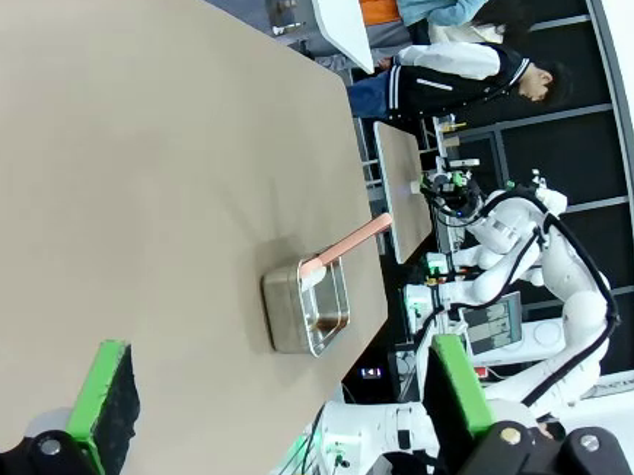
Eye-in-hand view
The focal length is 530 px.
Taking depth into account, the spot at pixel column 623, row 188 and the spot at pixel column 252, row 283 are 442 cm apart.
Taking depth into account, the spot at pixel column 79, row 44 and the spot at pixel column 521, row 142 are 452 cm apart.
The estimated depth of the spot at pixel column 369, row 142 from the camera is 228 cm.
From the viewpoint of this photo, the spot at pixel column 521, row 142 is 439 cm away.
The distance between the lens and the spot at pixel column 252, row 283 is 64 cm.
